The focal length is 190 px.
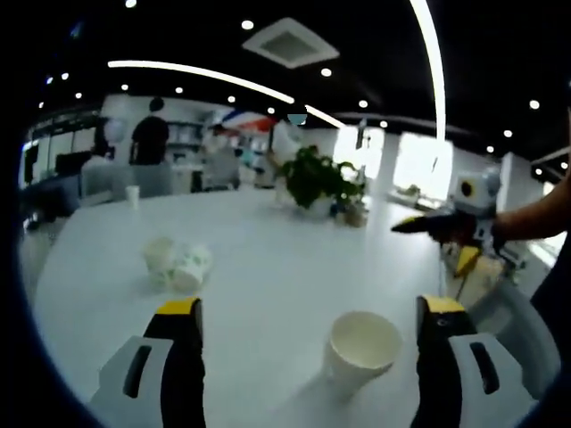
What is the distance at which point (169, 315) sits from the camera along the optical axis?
0.236 ft

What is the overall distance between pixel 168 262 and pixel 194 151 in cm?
513.5

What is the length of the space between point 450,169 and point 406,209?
4.14 m

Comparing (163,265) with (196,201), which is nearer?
(163,265)

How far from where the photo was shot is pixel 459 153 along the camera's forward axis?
3779 mm

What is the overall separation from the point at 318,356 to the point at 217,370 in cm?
13.8

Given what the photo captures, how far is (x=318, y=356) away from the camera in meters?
0.21

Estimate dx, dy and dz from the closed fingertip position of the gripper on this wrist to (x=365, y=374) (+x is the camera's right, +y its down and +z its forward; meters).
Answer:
(0.052, 0.076, -0.014)

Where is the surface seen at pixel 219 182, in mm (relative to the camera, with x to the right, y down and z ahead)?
(-1073, -459, 2218)

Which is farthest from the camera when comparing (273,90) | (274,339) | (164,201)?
(273,90)

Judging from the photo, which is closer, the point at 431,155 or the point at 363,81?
the point at 363,81

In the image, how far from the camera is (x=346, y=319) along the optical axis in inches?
6.50

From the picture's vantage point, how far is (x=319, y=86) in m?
3.62

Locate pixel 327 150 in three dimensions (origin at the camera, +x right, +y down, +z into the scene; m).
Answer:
(0.787, -2.306, 6.119)

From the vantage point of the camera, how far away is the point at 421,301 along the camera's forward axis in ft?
0.31

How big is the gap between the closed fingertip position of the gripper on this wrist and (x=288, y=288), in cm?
25.2

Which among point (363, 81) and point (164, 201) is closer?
point (164, 201)

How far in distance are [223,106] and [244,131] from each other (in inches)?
43.13

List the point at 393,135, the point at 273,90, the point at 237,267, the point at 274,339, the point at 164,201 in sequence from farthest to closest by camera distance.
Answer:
1. the point at 393,135
2. the point at 273,90
3. the point at 164,201
4. the point at 237,267
5. the point at 274,339

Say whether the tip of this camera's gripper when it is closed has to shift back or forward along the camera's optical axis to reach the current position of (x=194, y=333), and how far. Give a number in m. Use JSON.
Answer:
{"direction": "back", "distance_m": 0.055}

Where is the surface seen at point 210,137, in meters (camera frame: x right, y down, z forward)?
(-2.288, -1.957, 3.904)

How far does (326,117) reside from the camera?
17.180 ft

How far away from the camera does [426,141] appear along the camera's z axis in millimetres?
4294

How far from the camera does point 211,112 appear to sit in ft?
13.96

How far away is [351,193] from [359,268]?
1.289 ft

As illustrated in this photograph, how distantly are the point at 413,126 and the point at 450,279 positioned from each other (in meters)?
4.38

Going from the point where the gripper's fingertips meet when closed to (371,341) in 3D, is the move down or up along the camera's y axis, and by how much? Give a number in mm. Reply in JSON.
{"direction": "down", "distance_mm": 68}
